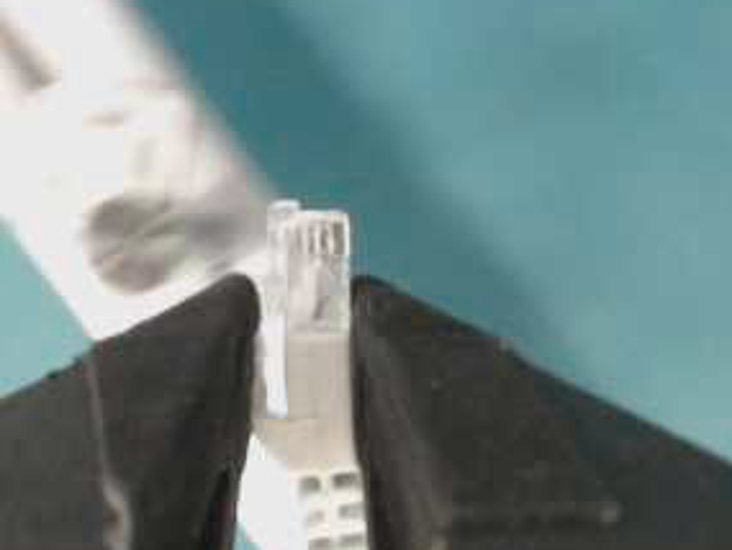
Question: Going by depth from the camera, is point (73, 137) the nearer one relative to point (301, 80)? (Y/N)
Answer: Y

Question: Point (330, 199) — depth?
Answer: About 26.7cm

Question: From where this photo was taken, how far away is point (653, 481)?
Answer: About 9.3cm

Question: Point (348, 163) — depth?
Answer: About 26.8cm

